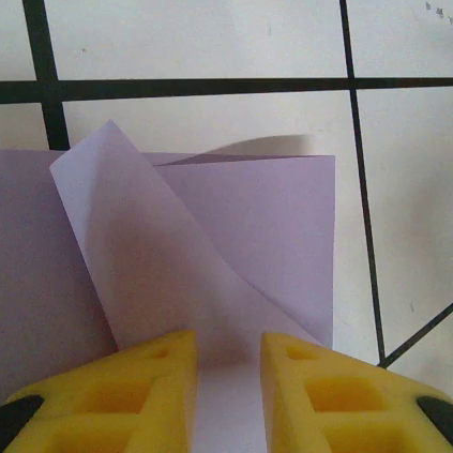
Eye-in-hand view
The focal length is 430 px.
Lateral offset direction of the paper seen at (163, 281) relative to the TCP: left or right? Left
